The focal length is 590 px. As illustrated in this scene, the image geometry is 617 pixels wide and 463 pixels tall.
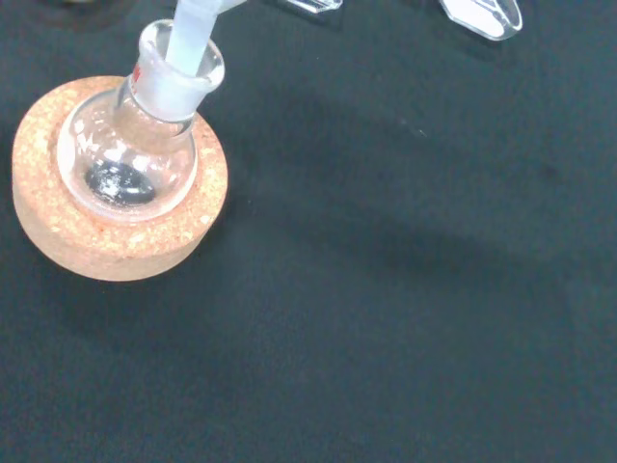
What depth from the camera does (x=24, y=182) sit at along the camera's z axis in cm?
20.6

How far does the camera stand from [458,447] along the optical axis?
0.27 metres

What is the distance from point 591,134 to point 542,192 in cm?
8.1

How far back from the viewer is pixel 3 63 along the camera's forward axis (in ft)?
0.82

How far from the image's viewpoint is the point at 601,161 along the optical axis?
1.326ft

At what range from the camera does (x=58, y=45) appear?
0.27 metres

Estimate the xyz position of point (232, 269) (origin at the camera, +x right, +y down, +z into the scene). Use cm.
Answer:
(-3.4, 1.6, 25.8)

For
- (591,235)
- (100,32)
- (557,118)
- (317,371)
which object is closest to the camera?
(317,371)

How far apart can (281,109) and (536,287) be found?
0.17 m

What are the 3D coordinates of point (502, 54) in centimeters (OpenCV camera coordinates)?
(13.0, -12.1, 40.5)

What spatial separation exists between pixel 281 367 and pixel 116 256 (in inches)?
3.33

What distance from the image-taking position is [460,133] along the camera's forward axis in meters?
0.36

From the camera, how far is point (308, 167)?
298 mm

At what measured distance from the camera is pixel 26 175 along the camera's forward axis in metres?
0.21

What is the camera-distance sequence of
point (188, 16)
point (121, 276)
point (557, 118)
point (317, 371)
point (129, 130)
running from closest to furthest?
point (188, 16), point (129, 130), point (121, 276), point (317, 371), point (557, 118)

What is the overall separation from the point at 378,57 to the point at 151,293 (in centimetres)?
20.0

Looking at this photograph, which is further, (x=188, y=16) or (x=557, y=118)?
(x=557, y=118)

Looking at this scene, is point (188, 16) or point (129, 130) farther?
point (129, 130)

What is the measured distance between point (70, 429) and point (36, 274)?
5.9 centimetres

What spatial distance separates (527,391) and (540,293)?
0.191 feet

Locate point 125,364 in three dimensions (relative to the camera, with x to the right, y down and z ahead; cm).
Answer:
(-7.0, 5.0, 22.5)

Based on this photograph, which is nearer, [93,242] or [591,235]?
[93,242]

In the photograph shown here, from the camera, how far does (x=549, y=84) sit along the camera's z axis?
414 mm
